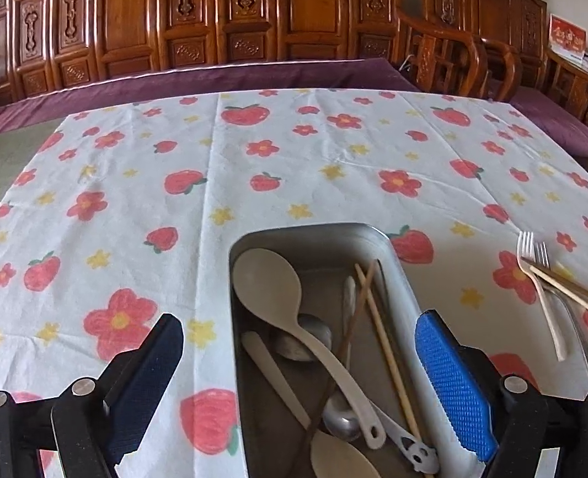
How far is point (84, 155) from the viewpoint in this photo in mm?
436

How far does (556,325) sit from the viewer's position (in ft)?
0.805

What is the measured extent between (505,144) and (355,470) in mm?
562

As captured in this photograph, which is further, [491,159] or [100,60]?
[100,60]

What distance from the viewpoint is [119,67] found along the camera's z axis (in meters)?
1.044

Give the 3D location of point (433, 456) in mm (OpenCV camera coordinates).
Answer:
(91, 144, 177)

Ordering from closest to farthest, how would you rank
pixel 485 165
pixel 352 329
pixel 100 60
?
pixel 352 329 < pixel 485 165 < pixel 100 60

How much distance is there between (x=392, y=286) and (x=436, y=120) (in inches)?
16.59

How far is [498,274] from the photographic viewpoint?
296mm

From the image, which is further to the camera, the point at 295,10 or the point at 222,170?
the point at 295,10

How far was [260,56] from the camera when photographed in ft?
3.616

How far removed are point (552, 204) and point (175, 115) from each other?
61.2cm

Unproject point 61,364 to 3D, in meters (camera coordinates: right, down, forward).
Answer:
(-0.191, 0.105, 0.217)

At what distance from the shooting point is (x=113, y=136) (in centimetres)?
47.7

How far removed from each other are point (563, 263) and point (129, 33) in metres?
1.392

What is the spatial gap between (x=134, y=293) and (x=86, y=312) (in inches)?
1.99

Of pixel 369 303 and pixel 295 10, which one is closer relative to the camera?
pixel 369 303

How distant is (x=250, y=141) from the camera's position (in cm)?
45.8

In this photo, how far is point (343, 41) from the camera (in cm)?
109.3

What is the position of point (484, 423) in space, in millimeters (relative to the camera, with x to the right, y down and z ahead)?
(46, 45, 64)

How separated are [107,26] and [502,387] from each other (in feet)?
4.679

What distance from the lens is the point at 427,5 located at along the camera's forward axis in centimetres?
102.8

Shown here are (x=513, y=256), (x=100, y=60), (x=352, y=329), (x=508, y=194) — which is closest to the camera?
(x=352, y=329)
